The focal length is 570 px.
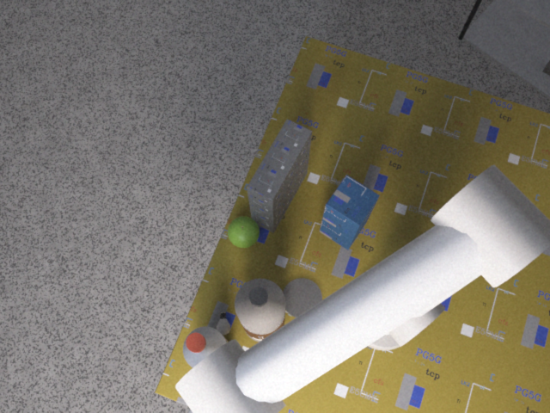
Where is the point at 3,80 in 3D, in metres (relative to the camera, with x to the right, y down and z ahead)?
(-1.072, -0.496, 2.259)

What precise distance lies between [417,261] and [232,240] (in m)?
0.577

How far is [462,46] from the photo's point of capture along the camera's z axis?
7.511 ft

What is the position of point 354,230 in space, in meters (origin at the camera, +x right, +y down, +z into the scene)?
(0.154, 0.046, 1.114)

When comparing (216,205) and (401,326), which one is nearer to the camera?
(401,326)

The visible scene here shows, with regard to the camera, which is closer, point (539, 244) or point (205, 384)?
point (539, 244)

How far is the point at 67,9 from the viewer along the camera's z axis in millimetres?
2363

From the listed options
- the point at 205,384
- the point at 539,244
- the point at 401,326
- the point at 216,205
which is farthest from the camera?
the point at 216,205

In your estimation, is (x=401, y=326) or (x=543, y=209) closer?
(x=401, y=326)

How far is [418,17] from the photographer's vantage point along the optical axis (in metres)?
2.335

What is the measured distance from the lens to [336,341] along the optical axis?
721 mm

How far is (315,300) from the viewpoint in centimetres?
121.6

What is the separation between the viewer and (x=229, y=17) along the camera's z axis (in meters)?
2.343

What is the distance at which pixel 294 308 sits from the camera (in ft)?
3.973

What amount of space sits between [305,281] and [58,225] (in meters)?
1.193

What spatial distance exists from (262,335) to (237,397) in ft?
1.039

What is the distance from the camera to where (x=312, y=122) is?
135.3 cm

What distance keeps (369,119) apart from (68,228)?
123.1 cm

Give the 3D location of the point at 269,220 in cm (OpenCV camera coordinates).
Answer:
(-1.2, 3.0, 119.4)

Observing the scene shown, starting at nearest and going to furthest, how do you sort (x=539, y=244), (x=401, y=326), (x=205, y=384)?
(x=539, y=244) → (x=205, y=384) → (x=401, y=326)

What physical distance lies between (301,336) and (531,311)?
0.697 metres

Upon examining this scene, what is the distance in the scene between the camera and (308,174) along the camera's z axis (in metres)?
1.312
